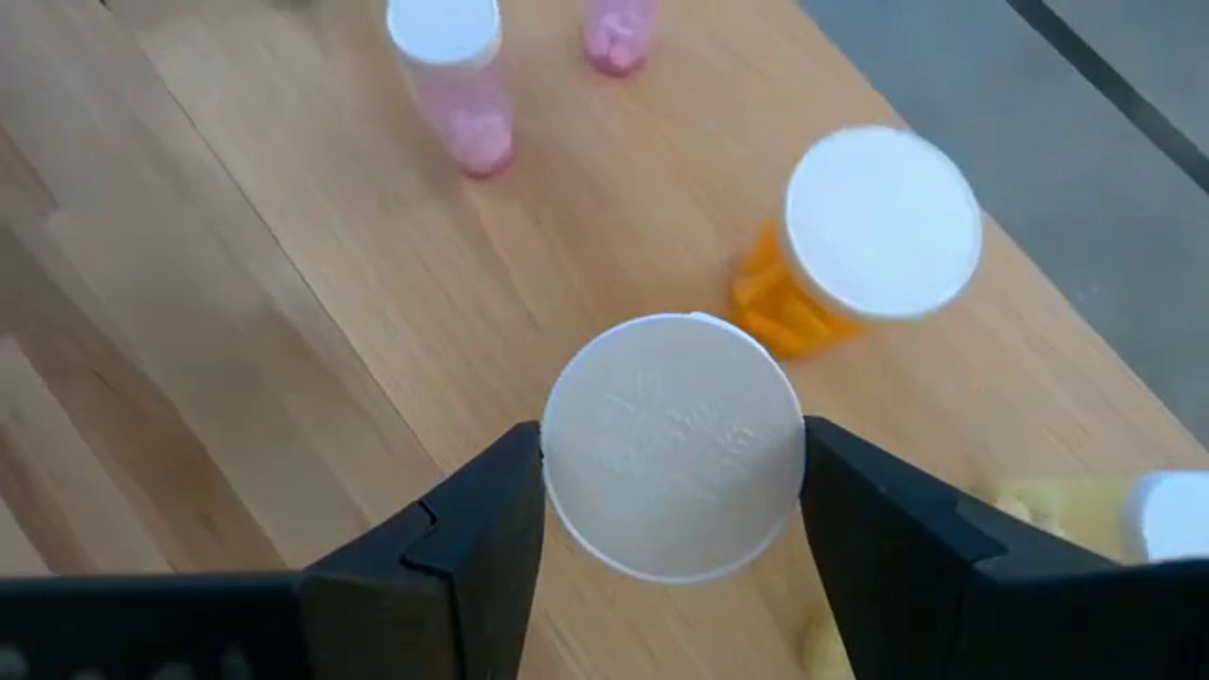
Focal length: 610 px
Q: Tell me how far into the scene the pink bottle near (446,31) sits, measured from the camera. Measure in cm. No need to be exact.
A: 14
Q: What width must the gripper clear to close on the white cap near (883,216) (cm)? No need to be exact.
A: 4
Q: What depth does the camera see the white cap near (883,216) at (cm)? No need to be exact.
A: 13
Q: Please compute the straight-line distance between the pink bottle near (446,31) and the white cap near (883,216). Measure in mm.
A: 109
